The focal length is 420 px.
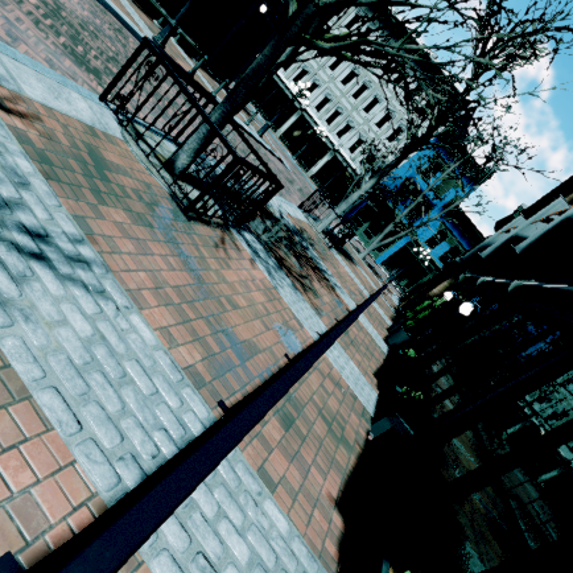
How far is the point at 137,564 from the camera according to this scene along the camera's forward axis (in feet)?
6.06

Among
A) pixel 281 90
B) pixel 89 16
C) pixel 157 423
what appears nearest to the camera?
pixel 157 423

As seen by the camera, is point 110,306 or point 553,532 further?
point 553,532

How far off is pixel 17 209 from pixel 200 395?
6.06 ft

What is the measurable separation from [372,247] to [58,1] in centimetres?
2080

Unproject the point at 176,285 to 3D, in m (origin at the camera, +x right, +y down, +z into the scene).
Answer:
(-1.10, 0.01, 4.13)

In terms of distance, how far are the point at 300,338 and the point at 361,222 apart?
35.2 meters

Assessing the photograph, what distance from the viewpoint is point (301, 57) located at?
4153 centimetres

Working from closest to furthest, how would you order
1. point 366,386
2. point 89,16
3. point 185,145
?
point 185,145 → point 366,386 → point 89,16

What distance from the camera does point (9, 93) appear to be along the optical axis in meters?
4.03

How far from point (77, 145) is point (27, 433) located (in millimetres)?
3510

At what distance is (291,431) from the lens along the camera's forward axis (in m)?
4.02

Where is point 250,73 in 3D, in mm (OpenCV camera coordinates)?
(-487, -2683, 5704)

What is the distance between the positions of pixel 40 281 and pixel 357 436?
430 centimetres

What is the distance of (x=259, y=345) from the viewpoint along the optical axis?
15.8 feet

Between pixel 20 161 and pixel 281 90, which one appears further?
pixel 281 90

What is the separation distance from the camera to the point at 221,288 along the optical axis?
16.5ft

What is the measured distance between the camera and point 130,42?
38.3 ft

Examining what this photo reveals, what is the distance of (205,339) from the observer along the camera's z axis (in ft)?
12.7

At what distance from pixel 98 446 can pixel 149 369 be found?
2.73 feet

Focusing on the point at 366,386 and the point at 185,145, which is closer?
the point at 185,145

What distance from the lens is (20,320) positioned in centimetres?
225

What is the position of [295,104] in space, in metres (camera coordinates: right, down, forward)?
(0.63, -16.72, 41.82)
